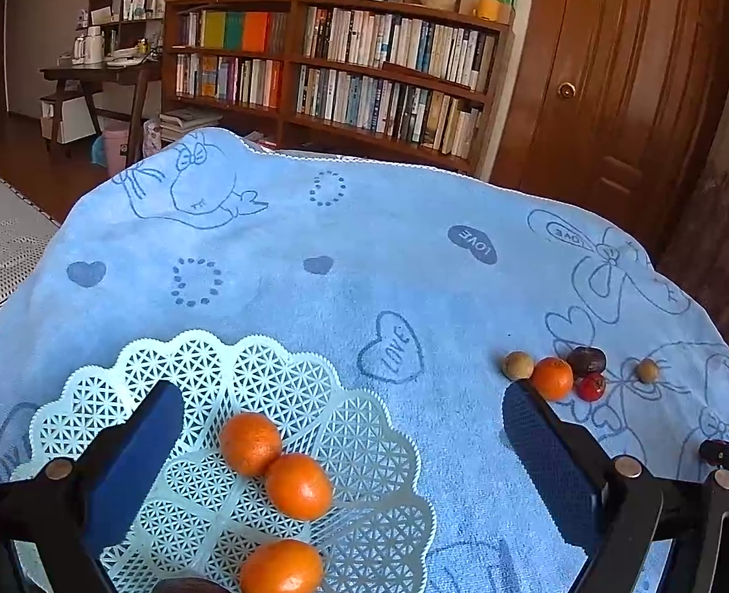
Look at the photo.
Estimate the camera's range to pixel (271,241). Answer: I'd say 42.4 cm.
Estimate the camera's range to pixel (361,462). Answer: I'd say 22.3 cm.
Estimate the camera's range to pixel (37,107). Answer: I'd say 281.8 cm.
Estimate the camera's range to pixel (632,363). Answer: I'd say 37.5 cm.
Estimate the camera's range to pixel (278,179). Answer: I'd say 52.6 cm.
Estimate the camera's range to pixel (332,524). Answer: I'd say 20.7 cm.
